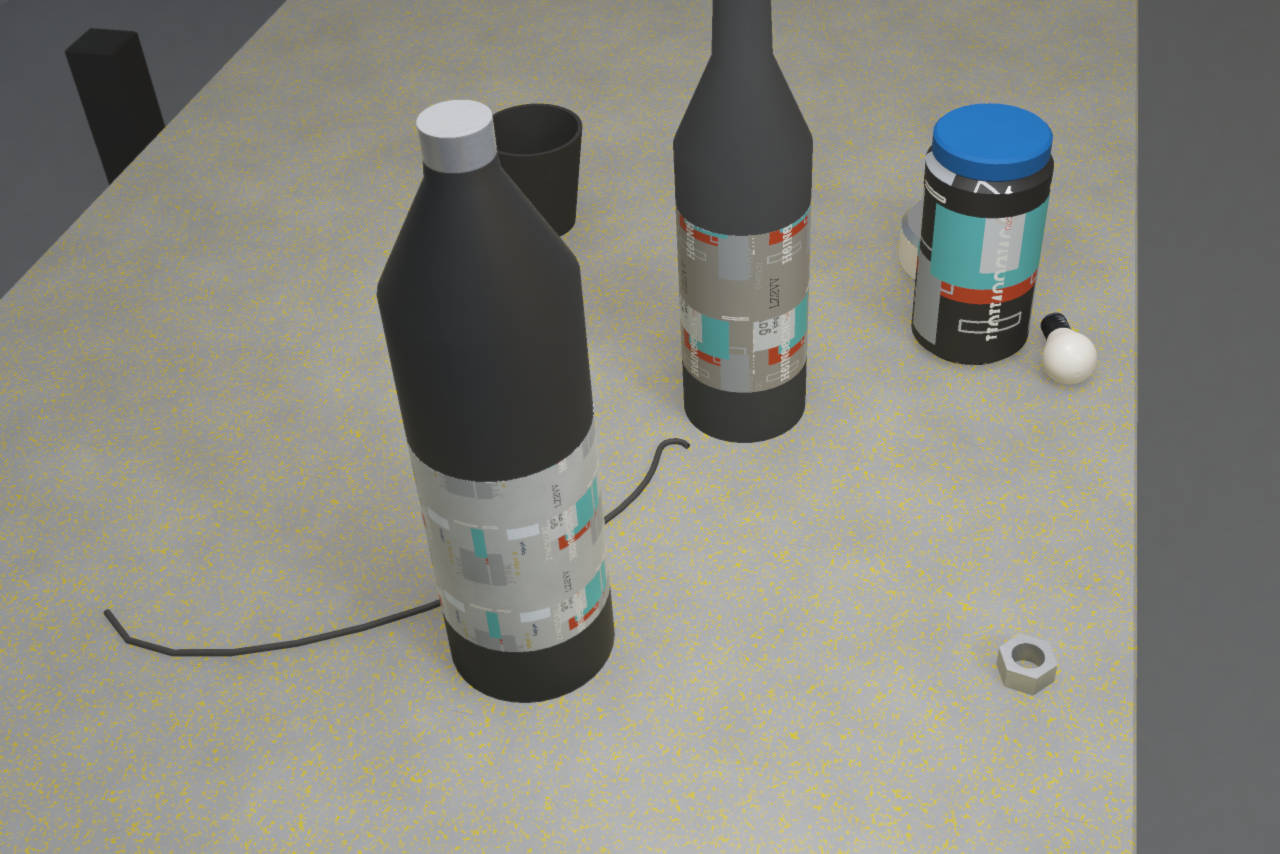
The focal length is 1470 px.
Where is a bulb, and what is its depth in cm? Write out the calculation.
Pixel: (1066, 351)
Opposite edges: (1045, 368), (1079, 333)
Size in the image = √((1079 - 1045)² + (368 - 333)²) = 49 px
Real size ≈ 2.9 cm
Depth = focal length · real size / size in the image = 1470 · 2.9 / 49 = 87.0 cm
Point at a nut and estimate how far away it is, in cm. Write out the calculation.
Pixel: (1029, 653)
Opposite edges: (998, 656), (1055, 673)
Size in the image = √((1055 - 998)² + (673 - 656)²) = 59 px
Real size ≈ 2.8 cm
Depth = focal length · real size / size in the image = 1470 · 2.8 / 59 = 69.8 cm
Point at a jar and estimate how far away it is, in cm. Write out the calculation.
Pixel: (981, 232)
Opposite edges: (971, 364), (995, 104)
Size in the image = √((995 - 971)² + (364 - 104)²) = 261 px
Real size ≈ 16.0 cm
Depth = focal length · real size / size in the image = 1470 · 16.0 / 261 = 90.1 cm
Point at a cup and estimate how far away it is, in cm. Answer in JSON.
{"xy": [543, 169], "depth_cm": 102.2}
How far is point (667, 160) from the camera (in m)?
1.15
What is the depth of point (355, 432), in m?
0.92
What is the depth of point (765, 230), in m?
0.80
